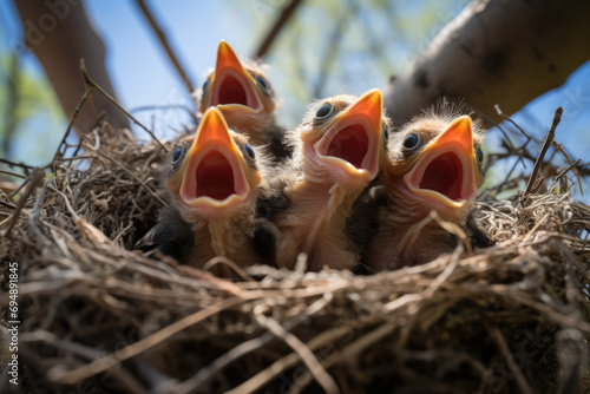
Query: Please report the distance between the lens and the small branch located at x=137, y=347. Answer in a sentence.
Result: Its depth is about 283 mm.
